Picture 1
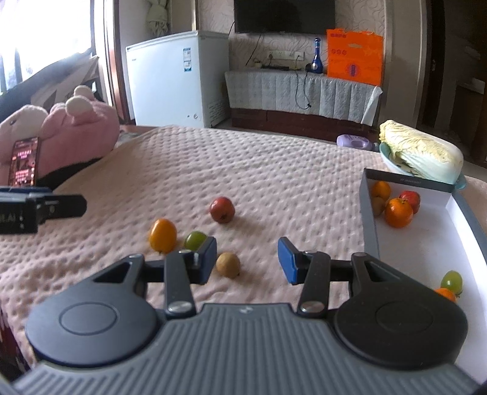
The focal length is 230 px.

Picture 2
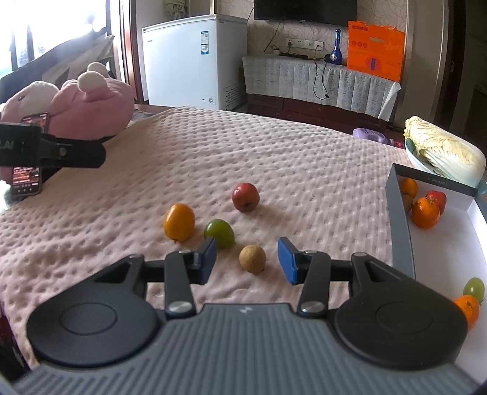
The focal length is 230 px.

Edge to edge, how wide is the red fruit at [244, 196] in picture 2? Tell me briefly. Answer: That'd be about 3.0 centimetres.
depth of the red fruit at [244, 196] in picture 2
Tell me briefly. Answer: Roughly 24.4 centimetres.
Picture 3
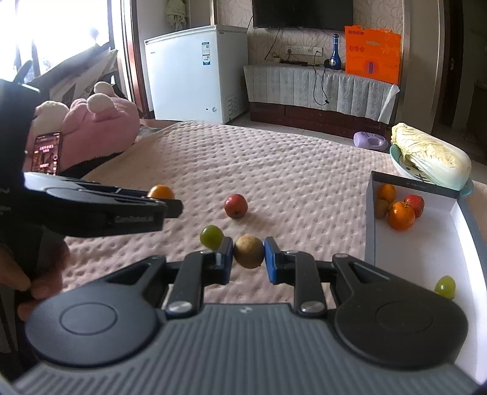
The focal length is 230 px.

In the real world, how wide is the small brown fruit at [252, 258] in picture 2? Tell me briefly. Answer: The small brown fruit at [252, 258] in picture 2: about 2.4 centimetres.
